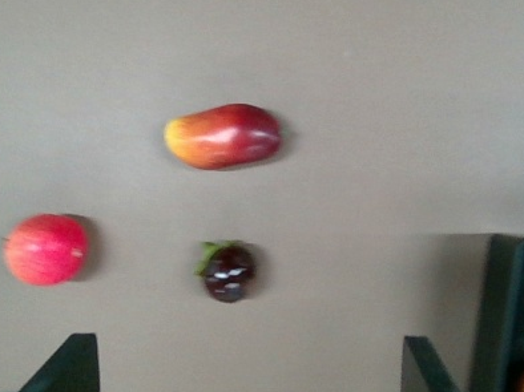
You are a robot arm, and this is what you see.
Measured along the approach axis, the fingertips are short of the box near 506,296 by 30 centimetres.
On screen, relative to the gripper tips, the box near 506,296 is higher.
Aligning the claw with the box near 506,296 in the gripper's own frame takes 21 centimetres right and 8 centimetres down.
